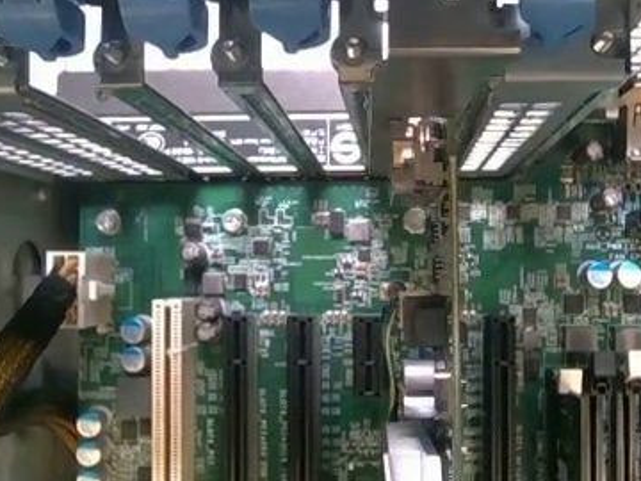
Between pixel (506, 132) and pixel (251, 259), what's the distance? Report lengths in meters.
About 0.101 meters

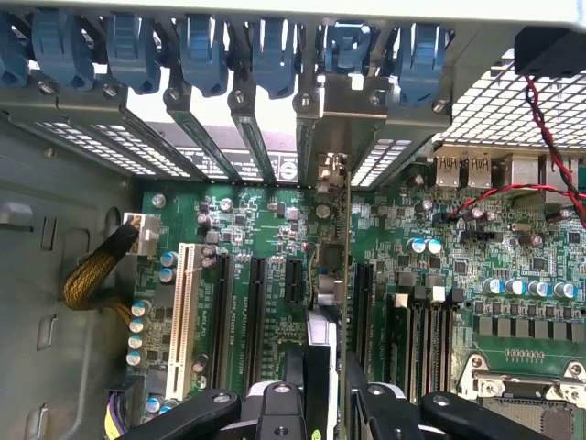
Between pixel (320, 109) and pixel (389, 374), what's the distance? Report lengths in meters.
About 0.160 meters

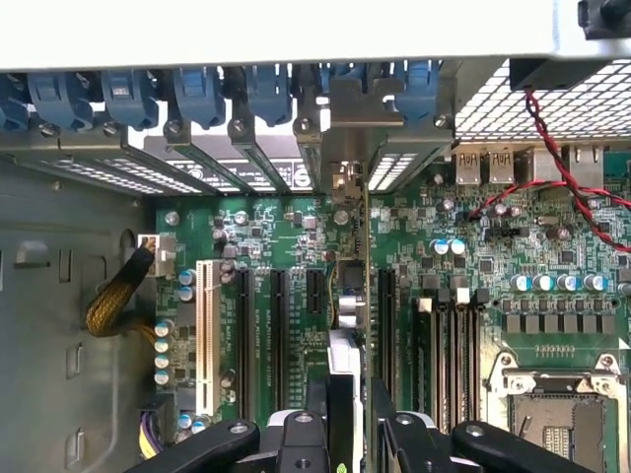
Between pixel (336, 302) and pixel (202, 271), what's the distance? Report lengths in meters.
About 0.078 meters

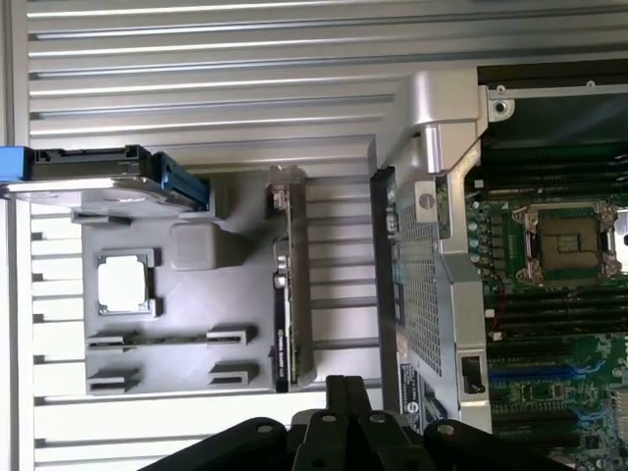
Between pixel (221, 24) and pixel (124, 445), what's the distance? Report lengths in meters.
About 0.430 meters

